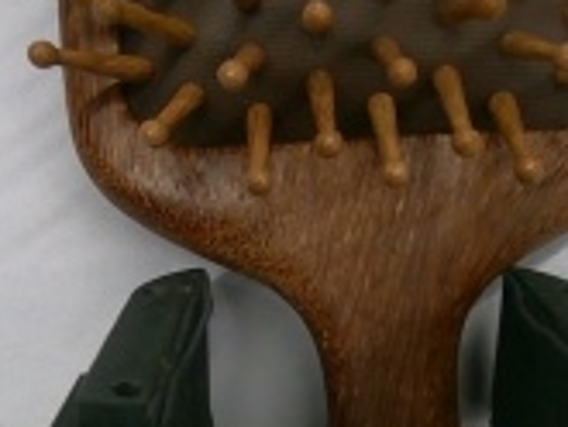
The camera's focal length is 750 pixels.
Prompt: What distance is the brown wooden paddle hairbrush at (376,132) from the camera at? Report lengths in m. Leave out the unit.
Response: 0.083

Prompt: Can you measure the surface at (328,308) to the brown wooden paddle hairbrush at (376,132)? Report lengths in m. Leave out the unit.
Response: 0.020

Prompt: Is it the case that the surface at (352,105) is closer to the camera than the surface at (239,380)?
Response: yes

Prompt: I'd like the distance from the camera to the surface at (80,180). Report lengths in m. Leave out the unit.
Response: 0.115

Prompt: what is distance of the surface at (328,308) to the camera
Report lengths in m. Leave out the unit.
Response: 0.084

